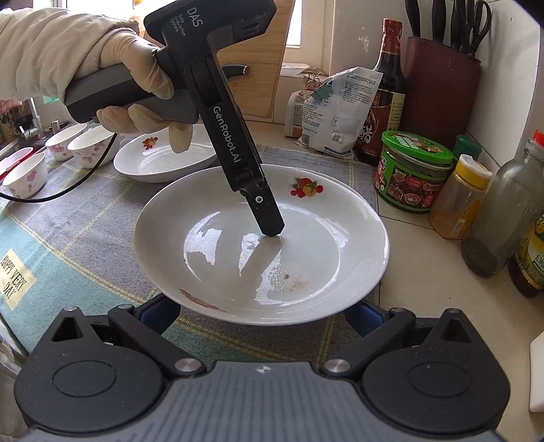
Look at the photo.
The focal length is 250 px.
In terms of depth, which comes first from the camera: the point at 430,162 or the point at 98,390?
The point at 98,390

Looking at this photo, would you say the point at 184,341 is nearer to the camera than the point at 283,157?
Yes

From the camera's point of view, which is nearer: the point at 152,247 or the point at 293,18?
The point at 152,247

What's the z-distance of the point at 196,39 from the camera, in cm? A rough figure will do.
~12cm

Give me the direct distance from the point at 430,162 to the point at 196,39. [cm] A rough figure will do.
~27cm

